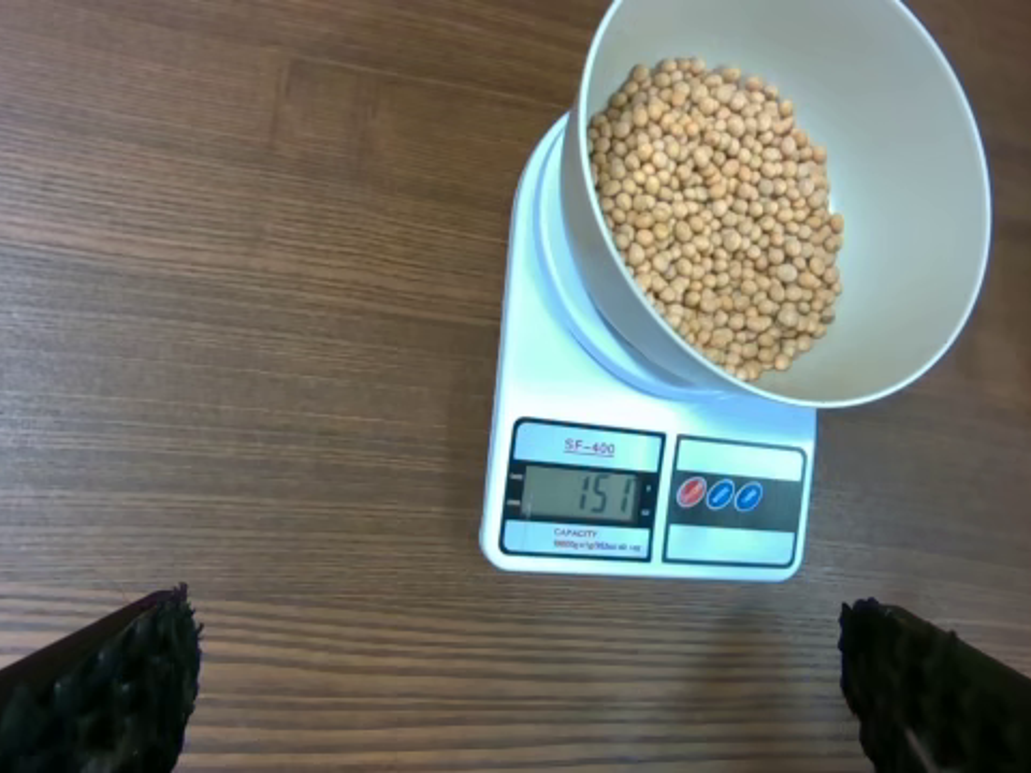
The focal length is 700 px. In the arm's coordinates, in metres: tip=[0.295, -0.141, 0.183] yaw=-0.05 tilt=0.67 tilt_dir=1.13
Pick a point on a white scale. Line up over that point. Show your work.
White scale: pixel (647, 469)
Going straight down, the gripper lands at: (393, 541)
Gap right in the image ≈ 0.103 m
Gap up in the image ≈ 0.031 m
Image right, in the arm's axes = (cos(yaw), sin(yaw)) = (cos(-0.05), sin(-0.05)) = (0.999, -0.050)
Image up, in the arm's axes = (-sin(yaw), cos(yaw)) = (0.050, 0.999)
Move = gap right × image right + gap up × image up = 0.103 × (0.999, -0.050) + 0.031 × (0.050, 0.999) = (0.104, 0.026) m
New position = tip + move = (0.295, -0.141) + (0.104, 0.026) = (0.399, -0.115) m
Length of the move = √(0.104² + 0.026²) = 0.107 m
Already lined up (within 0.02 m)? 0.107 ≥ 0.02, so no
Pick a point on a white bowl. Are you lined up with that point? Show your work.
White bowl: pixel (847, 52)
Going straight down, the gripper lands at: (393, 541)
Gap right in the image ≈ 0.162 m
Gap up in the image ≈ 0.195 m
Image right, in the arm's axes = (cos(yaw), sin(yaw)) = (cos(-0.05), sin(-0.05)) = (0.999, -0.050)
Image up, in the arm's axes = (-sin(yaw), cos(yaw)) = (0.050, 0.999)
Move = gap right × image right + gap up × image up = 0.162 × (0.999, -0.050) + 0.195 × (0.050, 0.999) = (0.172, 0.187) m
New position = tip + move = (0.295, -0.141) + (0.172, 0.187) = (0.467, 0.046) m
Length of the move = √(0.172² + 0.187²) = 0.254 m
Lined up (within 0.02 m)? 0.254 ≥ 0.02, so no
